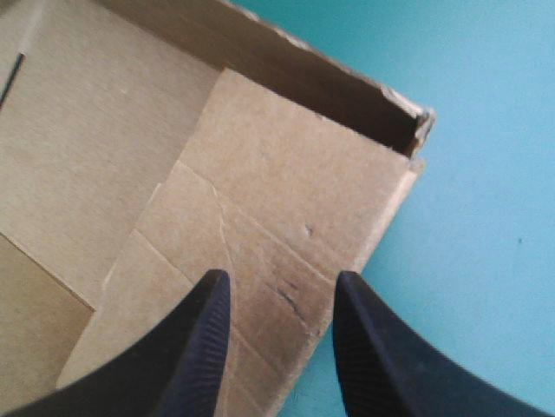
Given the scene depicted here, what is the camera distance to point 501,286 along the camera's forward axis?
0.24 meters

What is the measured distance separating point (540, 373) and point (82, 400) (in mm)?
251

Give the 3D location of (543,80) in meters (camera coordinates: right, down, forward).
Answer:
(0.156, -0.063, 0.252)

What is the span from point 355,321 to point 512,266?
0.615 ft

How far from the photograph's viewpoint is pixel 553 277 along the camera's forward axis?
0.779 feet

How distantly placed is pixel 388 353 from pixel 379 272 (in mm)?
184

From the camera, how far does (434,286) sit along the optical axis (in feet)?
0.82

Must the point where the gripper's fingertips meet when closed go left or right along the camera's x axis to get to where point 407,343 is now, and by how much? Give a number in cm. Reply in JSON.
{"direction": "right", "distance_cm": 2.4}

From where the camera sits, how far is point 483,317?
0.794 ft

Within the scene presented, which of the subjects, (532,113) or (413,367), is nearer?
(413,367)

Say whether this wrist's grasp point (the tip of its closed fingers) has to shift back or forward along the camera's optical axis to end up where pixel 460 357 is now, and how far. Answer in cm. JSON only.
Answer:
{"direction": "forward", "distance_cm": 11.9}

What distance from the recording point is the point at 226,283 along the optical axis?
11.2 centimetres

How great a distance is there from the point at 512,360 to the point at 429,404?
21.3 centimetres

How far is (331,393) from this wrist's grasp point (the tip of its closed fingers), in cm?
16.1

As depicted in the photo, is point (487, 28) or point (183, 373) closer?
point (183, 373)

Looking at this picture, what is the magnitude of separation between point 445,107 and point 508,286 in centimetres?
10.9

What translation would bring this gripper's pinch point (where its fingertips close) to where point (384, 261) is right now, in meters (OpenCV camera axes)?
(0.063, 0.011, 0.135)

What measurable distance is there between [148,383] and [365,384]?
0.04m

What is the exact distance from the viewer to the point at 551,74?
252 mm

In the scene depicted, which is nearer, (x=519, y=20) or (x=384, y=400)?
(x=384, y=400)

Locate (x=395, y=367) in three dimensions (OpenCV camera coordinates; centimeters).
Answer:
(2.0, 3.1, 7.4)

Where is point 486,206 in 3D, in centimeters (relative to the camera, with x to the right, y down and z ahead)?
(12.1, 1.0, 25.0)

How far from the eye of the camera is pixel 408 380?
70 millimetres

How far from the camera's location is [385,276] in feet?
0.84

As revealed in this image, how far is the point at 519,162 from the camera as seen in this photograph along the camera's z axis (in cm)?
24.9
